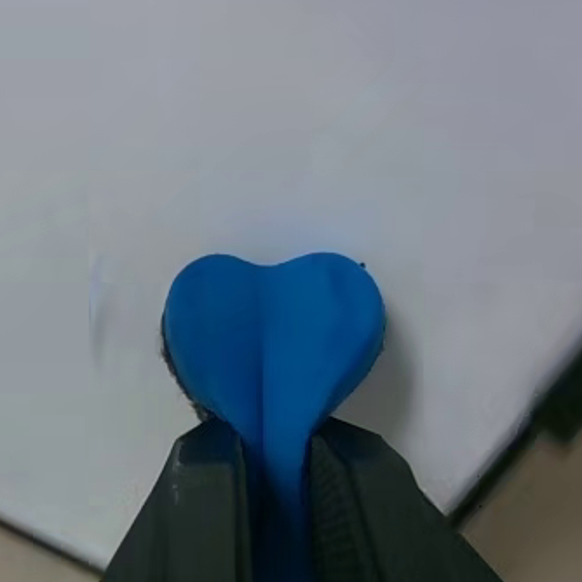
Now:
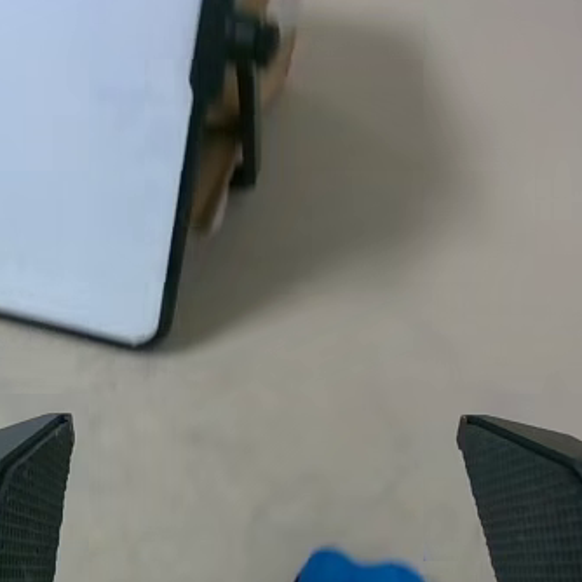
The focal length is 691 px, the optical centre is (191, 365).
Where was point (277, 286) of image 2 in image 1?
hidden
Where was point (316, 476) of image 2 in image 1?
out of view
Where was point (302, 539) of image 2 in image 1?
out of view
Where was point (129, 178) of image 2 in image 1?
hidden
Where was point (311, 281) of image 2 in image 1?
[522, 568]
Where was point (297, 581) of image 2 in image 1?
out of view
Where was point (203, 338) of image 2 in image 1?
out of view
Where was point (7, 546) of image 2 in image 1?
on the gripper
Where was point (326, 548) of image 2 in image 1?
out of view
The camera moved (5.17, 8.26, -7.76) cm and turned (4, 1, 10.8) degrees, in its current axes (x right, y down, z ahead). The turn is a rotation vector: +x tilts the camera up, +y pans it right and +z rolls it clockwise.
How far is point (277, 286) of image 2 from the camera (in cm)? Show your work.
Match in image 1: hidden, so can't triangulate
Estimated depth ≈ 25.9 cm
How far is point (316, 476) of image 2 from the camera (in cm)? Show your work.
Match in image 1: out of view, so can't triangulate
Estimated depth ≈ 21.5 cm
